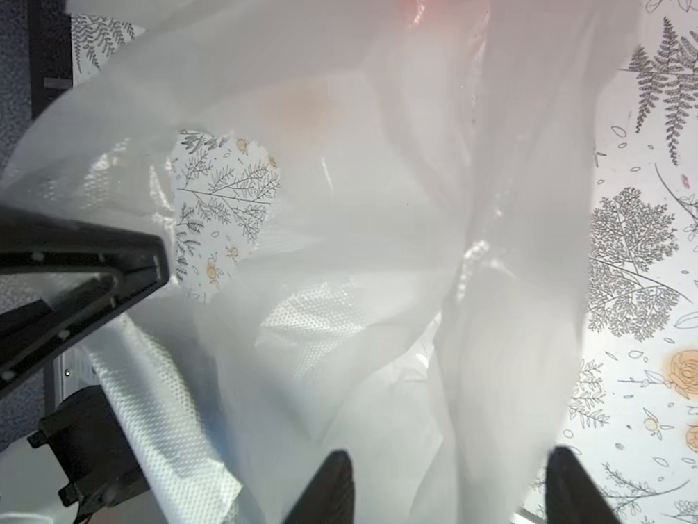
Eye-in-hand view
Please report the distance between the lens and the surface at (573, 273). In this image, the depth of the surface at (573, 273) is roughly 28.8 cm.
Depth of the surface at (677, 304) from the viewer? The camera is separated from the surface at (677, 304) by 25.6 cm.
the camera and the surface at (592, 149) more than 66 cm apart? Nope.
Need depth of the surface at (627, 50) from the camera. The camera is separated from the surface at (627, 50) by 24.1 cm.
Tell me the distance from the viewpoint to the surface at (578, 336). The z-distance from the camera to the surface at (578, 336) is 29.7 cm.
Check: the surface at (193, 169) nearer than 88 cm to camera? Yep.
